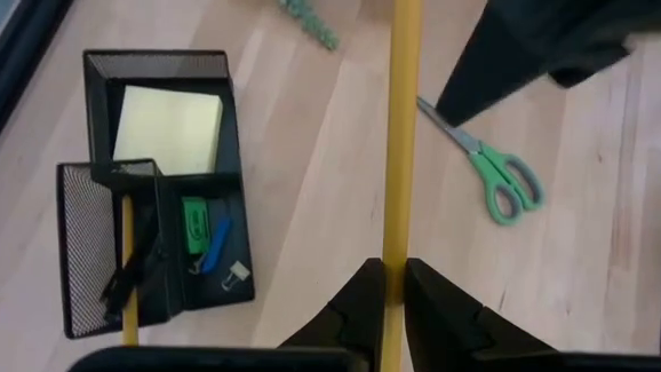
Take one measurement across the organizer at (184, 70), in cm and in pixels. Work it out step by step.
Actual span ≈ 13.0 cm
Edge pixels: (57, 195), (242, 184)
Apparent span = √((242 − 57)² + (195 − 184)²) = 185 px
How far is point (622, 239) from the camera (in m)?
0.457
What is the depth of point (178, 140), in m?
0.314
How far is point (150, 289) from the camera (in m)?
0.224
